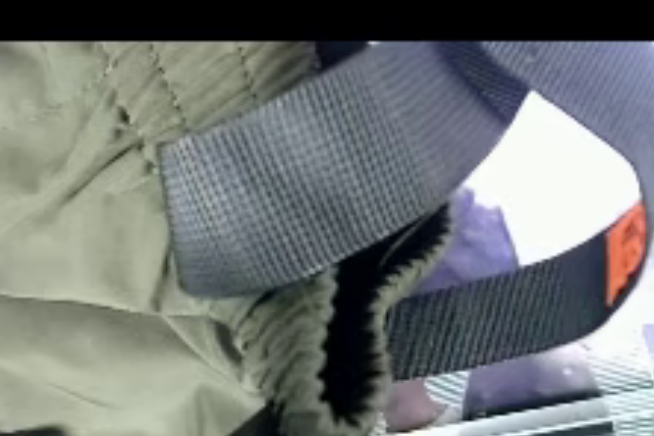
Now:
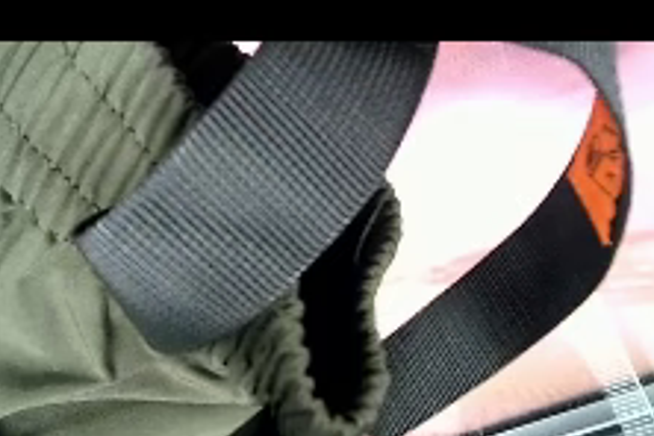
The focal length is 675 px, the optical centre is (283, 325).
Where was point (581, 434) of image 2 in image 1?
[576, 426]
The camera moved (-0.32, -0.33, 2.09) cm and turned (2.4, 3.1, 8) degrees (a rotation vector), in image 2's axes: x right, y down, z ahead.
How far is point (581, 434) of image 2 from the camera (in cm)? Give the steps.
Same point in image 1: (576, 426)
Lens distortion: small
Without the rotation = (576, 426) rotated by (-2.4, -3.1, -8) degrees = (548, 414)
Parallax in x = 548 − 581 = -33 px
Pixels from centre = 548 − 283 = 265 px
Depth = (focal length × move right − pixels from centre × move ahead) / parallax = (675 × (-0.32) − 265 × 2.09) / (-33) = (-216 − 553.85) / (-33) = -769.85 / (-33) = 23.3 cm
